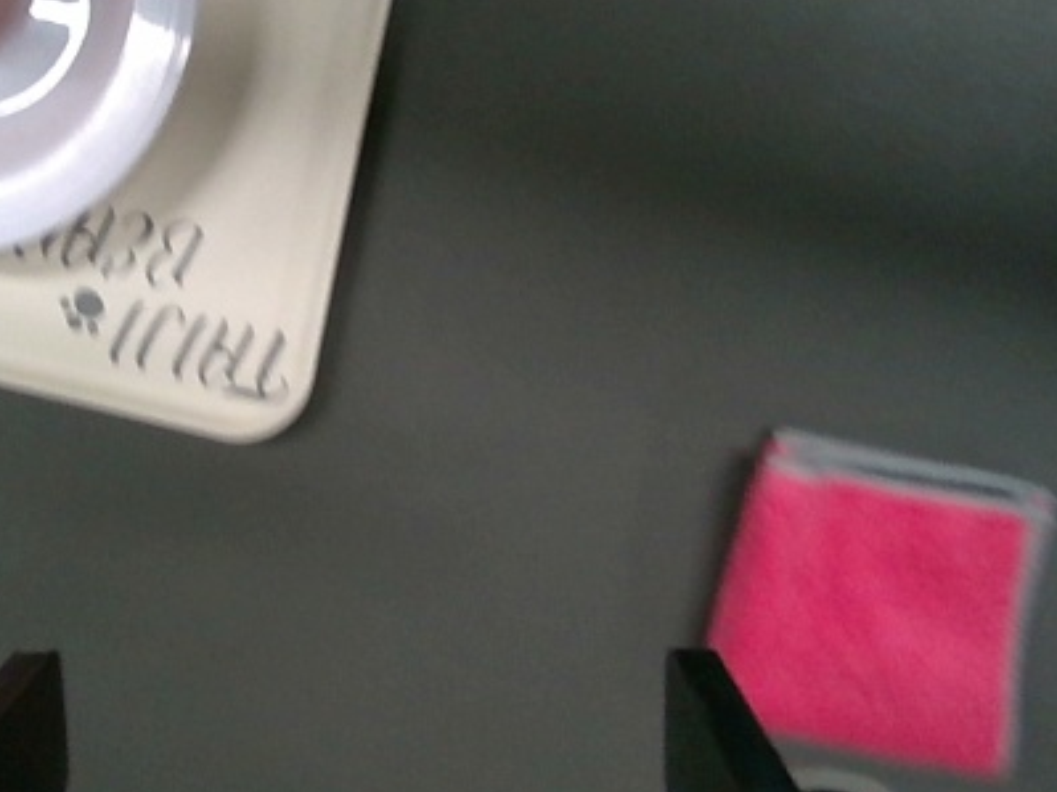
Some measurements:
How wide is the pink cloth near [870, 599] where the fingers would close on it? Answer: It's about 11.8cm across.
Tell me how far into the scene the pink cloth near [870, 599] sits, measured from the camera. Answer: Maybe 41.0cm.
